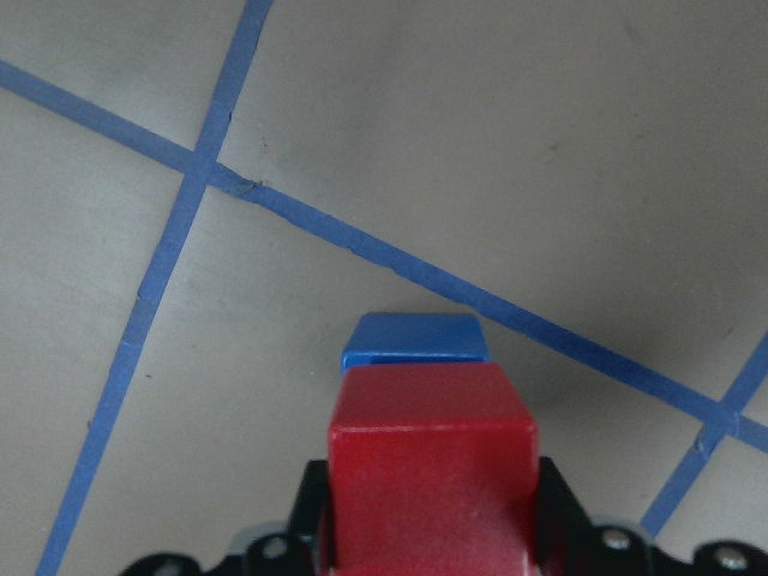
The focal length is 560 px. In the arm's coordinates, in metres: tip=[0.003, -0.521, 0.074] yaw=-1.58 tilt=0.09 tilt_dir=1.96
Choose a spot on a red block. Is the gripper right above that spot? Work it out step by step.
Red block: at (433, 443)
Where the gripper would land: (427, 488)
Error right in the picture ≈ 0.002 m
Error up in the picture ≈ 0.024 m
Picture right, in the arm's axes = (cos(yaw), sin(yaw)) = (cos(-1.58), sin(-1.58)) = (-0.009, -1.000)
Picture up, in the arm's axes = (-sin(yaw), cos(yaw)) = (1.000, -0.009)
Move = error right × picture right + error up × picture up = 0.002 × (-0.009, -1.000) + 0.024 × (1.000, -0.009) = (0.024, -0.002) m
New position = tip + move = (0.003, -0.521) + (0.024, -0.002) = (0.027, -0.523) m
Distance to move = √(0.024² + (-0.002)²) = 0.024 m
Lined up (within 0.02 m)? 0.024 ≥ 0.02, so no
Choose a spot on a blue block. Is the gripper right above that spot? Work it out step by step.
Blue block: at (385, 339)
Where the gripper would land: (427, 488)
Error right in the picture ≈ -0.014 m
Error up in the picture ≈ 0.035 m
Picture right, in the arm's axes = (cos(yaw), sin(yaw)) = (cos(-1.58), sin(-1.58)) = (-0.009, -1.000)
Picture up, in the arm's axes = (-sin(yaw), cos(yaw)) = (1.000, -0.009)
Move = error right × picture right + error up × picture up = -0.014 × (-0.009, -1.000) + 0.035 × (1.000, -0.009) = (0.035, 0.014) m
New position = tip + move = (0.003, -0.521) + (0.035, 0.014) = (0.038, -0.507) m
Distance to move = √(0.035² + 0.014²) = 0.038 m
Lined up (within 0.02 m)? 0.038 ≥ 0.02, so no
